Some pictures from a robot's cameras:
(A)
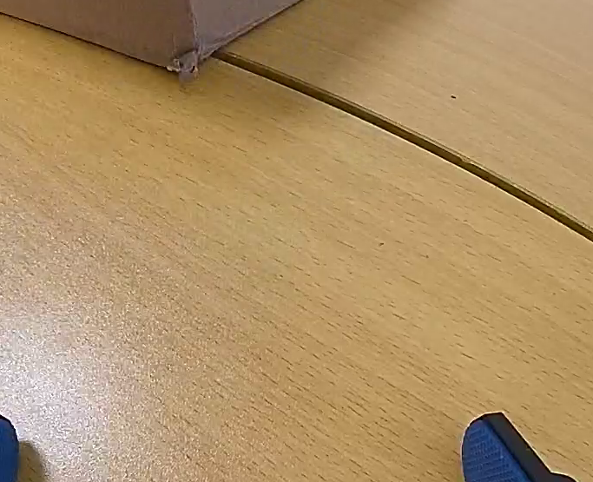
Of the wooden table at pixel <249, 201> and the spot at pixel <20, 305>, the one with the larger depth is the wooden table at pixel <249, 201>.
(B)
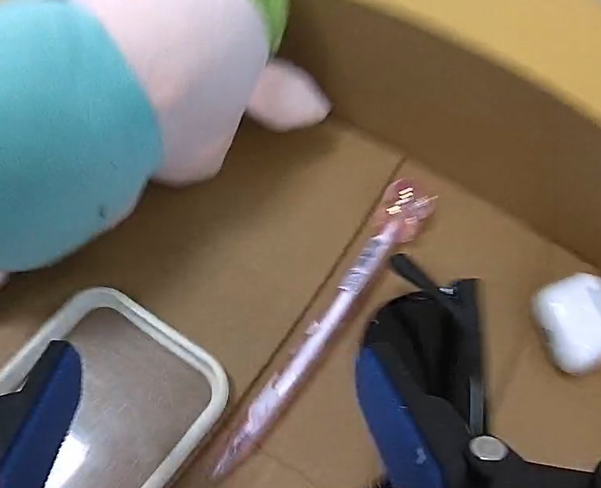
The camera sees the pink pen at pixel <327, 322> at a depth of 20 centimeters.
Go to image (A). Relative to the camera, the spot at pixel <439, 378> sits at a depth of 12 centimeters.
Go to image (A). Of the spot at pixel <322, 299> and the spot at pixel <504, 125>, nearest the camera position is the spot at pixel <322, 299>.
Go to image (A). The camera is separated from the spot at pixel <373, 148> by 17 centimeters.
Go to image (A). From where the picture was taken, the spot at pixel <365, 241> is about 15 centimeters away.
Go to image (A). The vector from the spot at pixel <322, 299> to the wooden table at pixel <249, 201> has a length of 4 centimeters.
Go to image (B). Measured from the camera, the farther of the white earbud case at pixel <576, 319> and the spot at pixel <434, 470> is the white earbud case at pixel <576, 319>.
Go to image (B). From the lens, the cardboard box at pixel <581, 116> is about 18 centimeters away.
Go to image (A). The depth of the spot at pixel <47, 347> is 12 centimeters.
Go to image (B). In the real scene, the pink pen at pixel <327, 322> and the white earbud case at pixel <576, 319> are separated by 11 centimeters, point to point.
